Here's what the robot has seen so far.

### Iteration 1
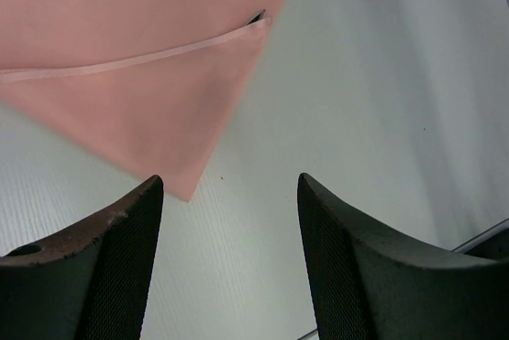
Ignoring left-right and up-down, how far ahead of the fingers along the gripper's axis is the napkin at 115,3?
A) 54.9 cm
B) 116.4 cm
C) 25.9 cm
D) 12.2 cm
C
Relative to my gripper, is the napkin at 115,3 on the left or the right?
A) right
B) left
B

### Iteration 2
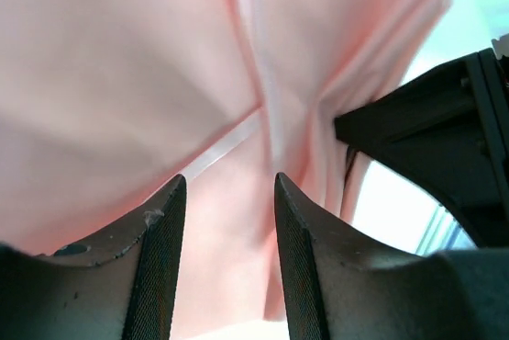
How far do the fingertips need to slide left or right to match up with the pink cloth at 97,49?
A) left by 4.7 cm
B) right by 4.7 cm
A

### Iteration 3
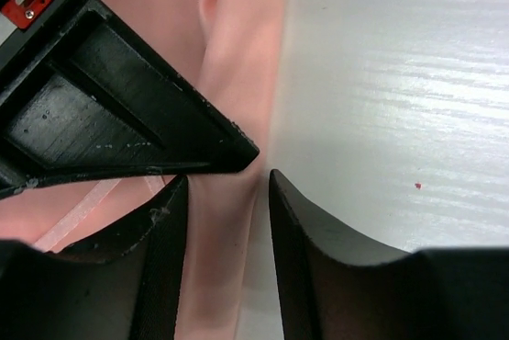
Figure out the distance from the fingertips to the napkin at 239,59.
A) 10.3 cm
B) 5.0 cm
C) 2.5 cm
B

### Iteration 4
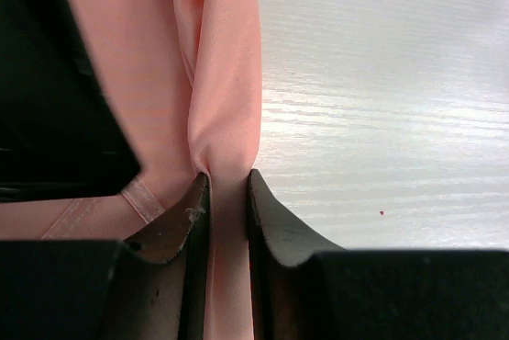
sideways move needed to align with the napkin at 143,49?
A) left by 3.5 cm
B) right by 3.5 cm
A
